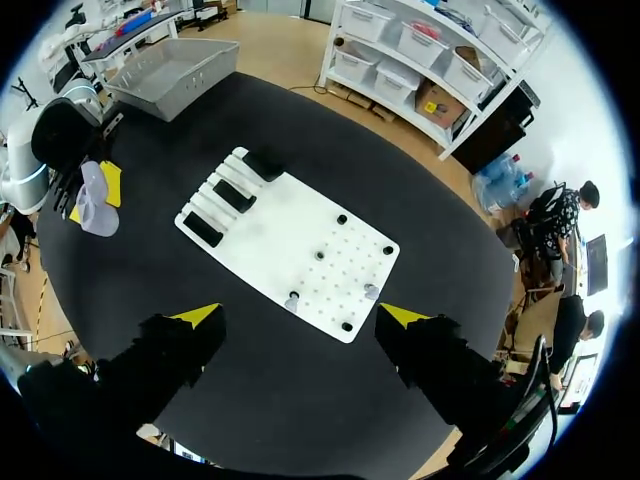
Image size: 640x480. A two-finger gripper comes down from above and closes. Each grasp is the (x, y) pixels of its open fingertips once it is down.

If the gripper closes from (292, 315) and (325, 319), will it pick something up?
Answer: No

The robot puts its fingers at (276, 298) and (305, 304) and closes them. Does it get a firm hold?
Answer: Yes

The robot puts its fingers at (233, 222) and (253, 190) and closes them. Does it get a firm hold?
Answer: Yes

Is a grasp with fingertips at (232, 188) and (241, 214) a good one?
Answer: No

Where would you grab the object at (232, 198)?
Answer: [[227, 213], [246, 189]]

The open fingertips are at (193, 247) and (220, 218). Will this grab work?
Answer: Yes

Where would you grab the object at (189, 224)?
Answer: [[197, 245], [215, 219]]

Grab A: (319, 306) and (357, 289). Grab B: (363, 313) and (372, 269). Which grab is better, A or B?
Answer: B

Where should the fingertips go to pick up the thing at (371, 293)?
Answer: [[358, 284], [375, 301]]

